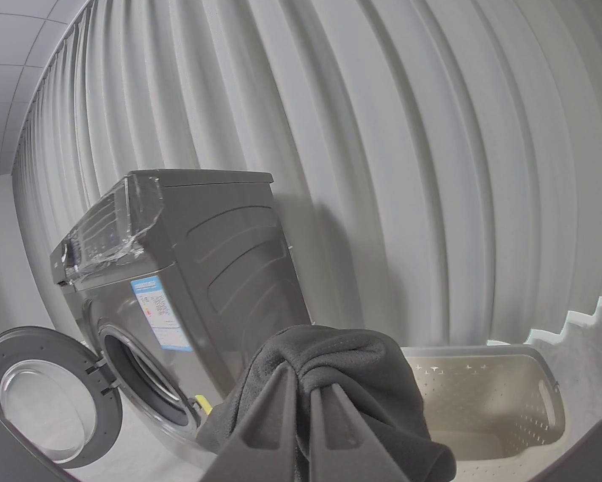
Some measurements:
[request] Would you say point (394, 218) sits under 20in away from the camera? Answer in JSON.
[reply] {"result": false}
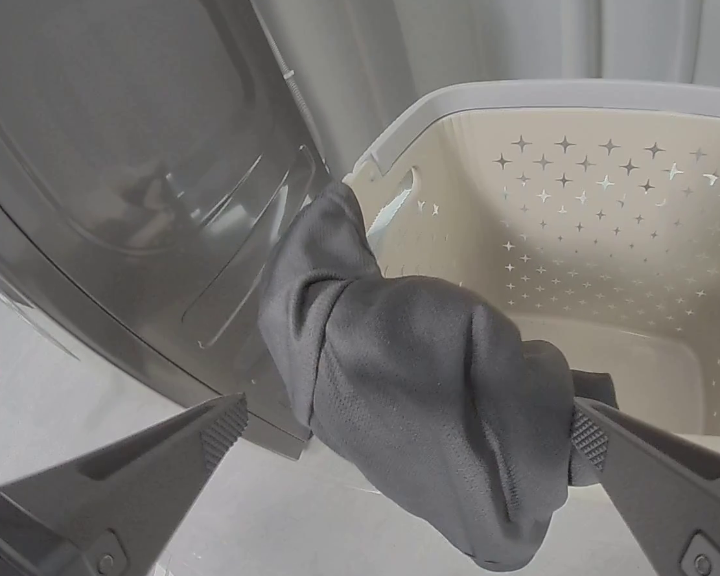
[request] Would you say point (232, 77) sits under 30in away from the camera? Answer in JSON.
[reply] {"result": true}
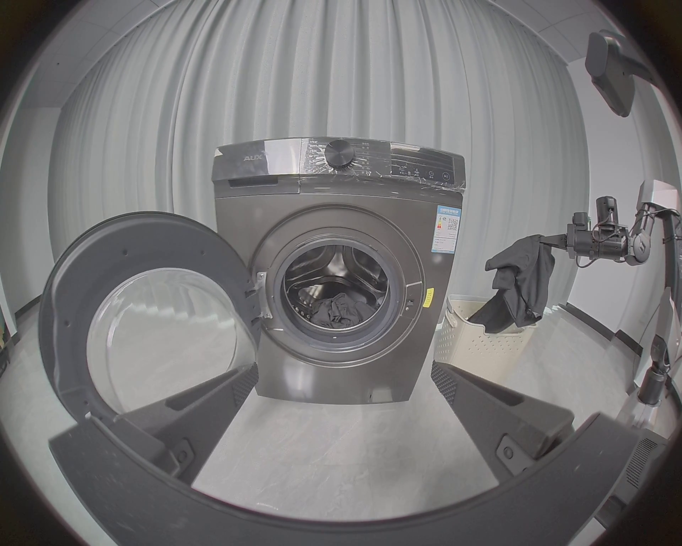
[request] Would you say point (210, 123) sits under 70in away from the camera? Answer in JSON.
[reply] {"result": true}
